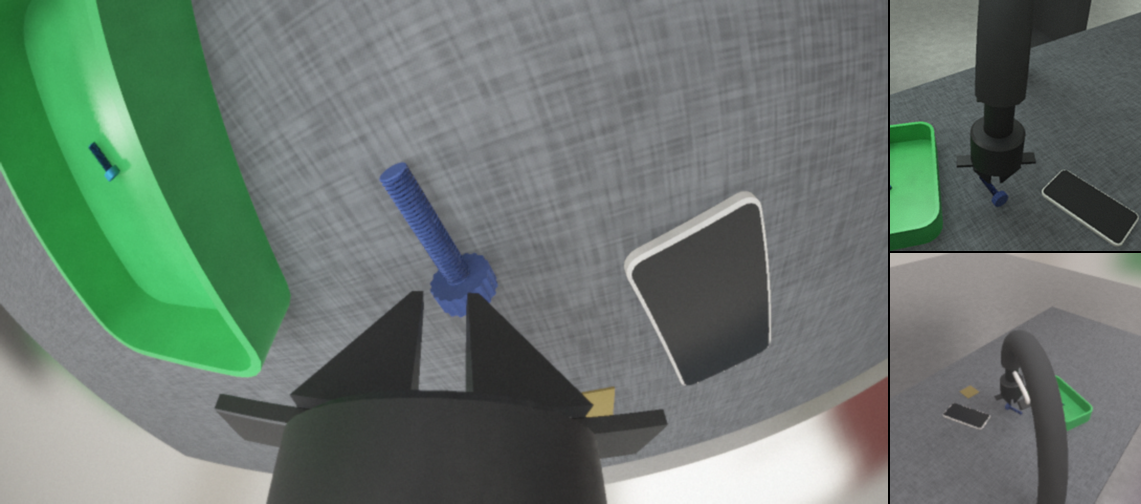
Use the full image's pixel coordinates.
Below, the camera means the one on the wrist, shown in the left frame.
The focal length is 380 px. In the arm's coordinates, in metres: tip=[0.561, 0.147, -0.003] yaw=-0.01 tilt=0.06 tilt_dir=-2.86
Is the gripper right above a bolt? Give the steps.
Bolt: pixel (439, 244)
Spot straight below the gripper: (449, 259)
Gap right in the picture ≈ -0.004 m
Gap up in the picture ≈ 0.007 m
Picture right, in the arm's axes = (cos(yaw), sin(yaw)) = (cos(-0.01), sin(-0.01)) = (1.000, -0.010)
Picture up, in the arm's axes = (-sin(yaw), cos(yaw)) = (0.010, 1.000)
Move = gap right * picture right + gap up * picture up = -0.004 * (1.000, -0.010) + 0.007 * (0.010, 1.000) = (-0.004, 0.007) m
Target = tip + move = (0.561, 0.147) + (-0.004, 0.007) = (0.557, 0.154) m
Length of the move = sqrt((-0.004)^2 + 0.007^2) = 0.008 m
Lined up (within 0.02 m)? 0.008 < 0.02, so yes
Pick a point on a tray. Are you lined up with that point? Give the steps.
Tray: pixel (123, 213)
Spot straight below the gripper: (449, 259)
Gap right in the picture ≈ -0.206 m
Gap up in the picture ≈ 0.003 m
Picture right, in the arm's axes = (cos(yaw), sin(yaw)) = (cos(-0.01), sin(-0.01)) = (1.000, -0.010)
Picture up, in the arm's axes = (-sin(yaw), cos(yaw)) = (0.010, 1.000)
Move = gap right * picture right + gap up * picture up = -0.206 * (1.000, -0.010) + 0.003 * (0.010, 1.000) = (-0.206, 0.005) m
Target = tip + move = (0.561, 0.147) + (-0.206, 0.005) = (0.355, 0.152) m
Length of the move = sqrt((-0.206)^2 + 0.005^2) = 0.206 m
Lined up (within 0.02 m)? 0.206 >= 0.02, so no
